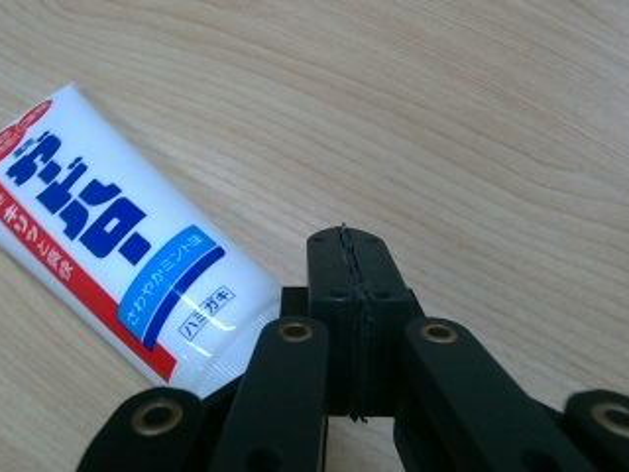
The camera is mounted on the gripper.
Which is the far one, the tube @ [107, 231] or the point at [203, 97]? The point at [203, 97]
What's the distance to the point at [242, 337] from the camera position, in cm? 9.8 cm
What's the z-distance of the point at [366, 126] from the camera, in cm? 16.9 cm
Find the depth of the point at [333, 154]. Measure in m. 0.163 m
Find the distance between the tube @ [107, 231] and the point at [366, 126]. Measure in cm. 10.2 cm
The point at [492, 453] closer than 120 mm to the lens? Yes
